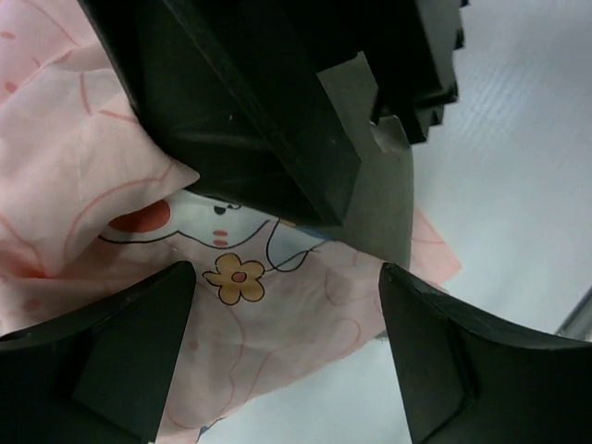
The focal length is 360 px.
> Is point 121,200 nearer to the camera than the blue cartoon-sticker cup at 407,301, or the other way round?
Blue cartoon-sticker cup not visible
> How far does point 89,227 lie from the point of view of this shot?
4.2 inches
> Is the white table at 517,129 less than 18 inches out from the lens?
Yes
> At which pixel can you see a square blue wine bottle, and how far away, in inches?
No square blue wine bottle visible
